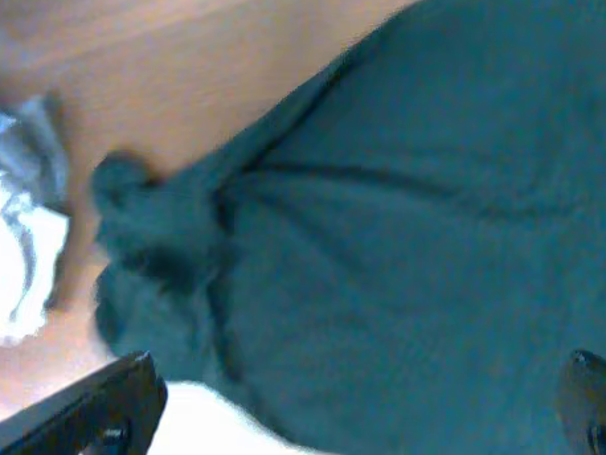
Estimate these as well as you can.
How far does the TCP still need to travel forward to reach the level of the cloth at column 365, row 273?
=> 8.8 inches
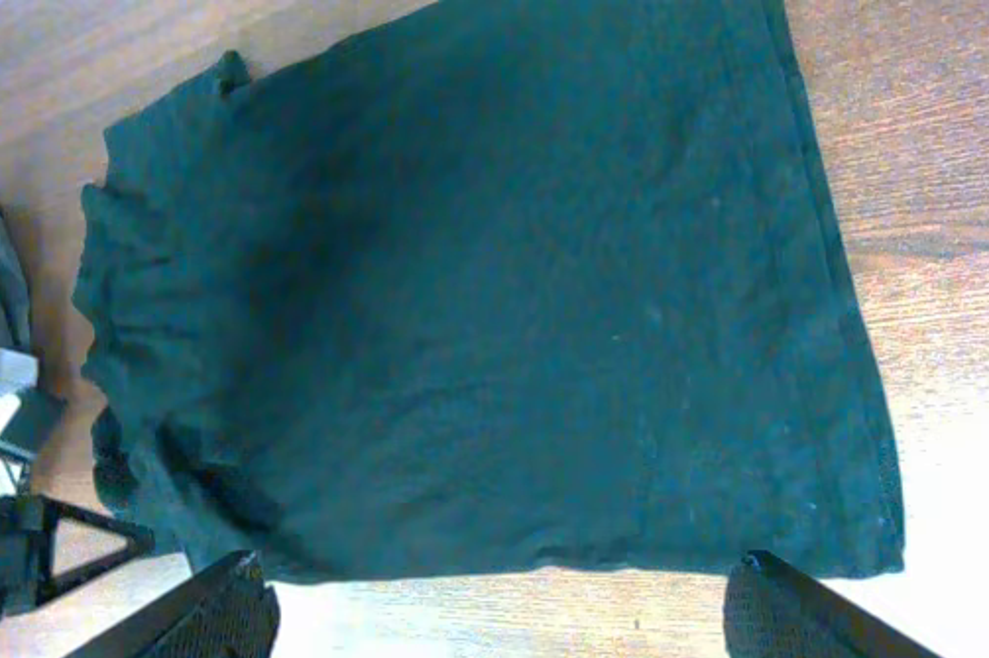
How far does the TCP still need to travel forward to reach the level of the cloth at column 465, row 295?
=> 12.1 inches
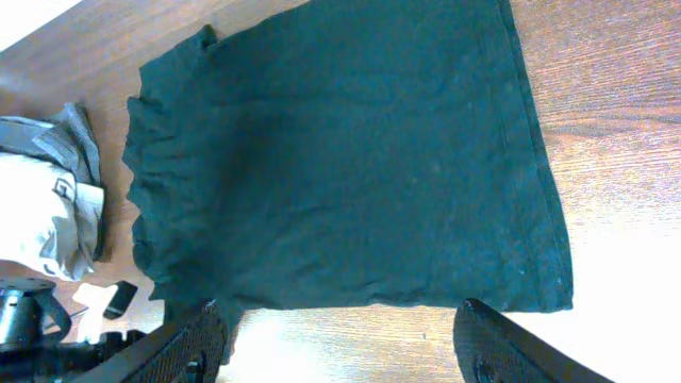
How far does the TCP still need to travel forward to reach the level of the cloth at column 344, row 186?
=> 11.3 inches
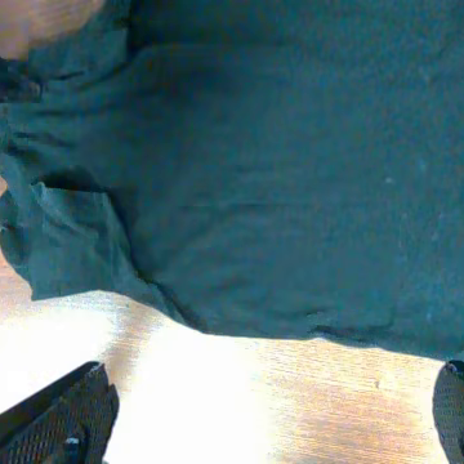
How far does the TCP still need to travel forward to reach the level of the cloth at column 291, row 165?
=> 10.2 inches
